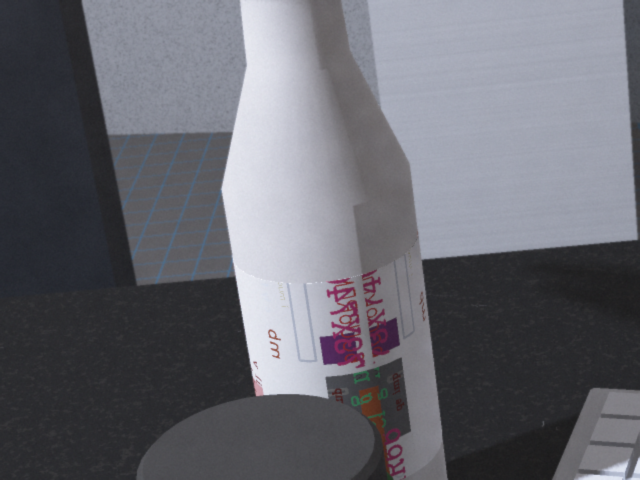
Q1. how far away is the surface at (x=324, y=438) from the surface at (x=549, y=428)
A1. It comes to 201 mm.

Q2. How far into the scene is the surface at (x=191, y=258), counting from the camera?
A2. Approximately 2623 mm.

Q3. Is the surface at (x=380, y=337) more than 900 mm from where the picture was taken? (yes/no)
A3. no

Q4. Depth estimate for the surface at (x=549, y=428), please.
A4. It's about 636 mm away.

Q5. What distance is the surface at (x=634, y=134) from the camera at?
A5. I'd say 2861 mm.

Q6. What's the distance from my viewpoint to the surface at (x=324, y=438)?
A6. About 455 mm.

